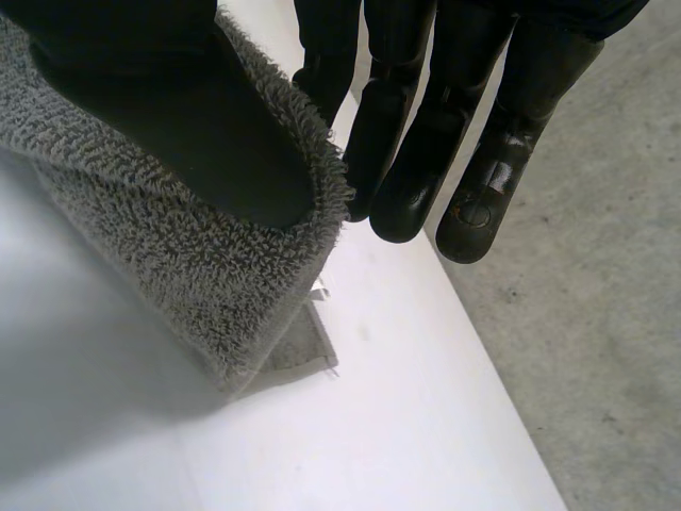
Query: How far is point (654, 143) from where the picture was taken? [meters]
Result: 0.539
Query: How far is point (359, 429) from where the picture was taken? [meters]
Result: 0.289
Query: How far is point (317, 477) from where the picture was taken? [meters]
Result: 0.238
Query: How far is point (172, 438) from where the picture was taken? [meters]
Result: 0.184
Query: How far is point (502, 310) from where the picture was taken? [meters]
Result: 0.631
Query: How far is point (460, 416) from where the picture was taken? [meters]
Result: 0.436
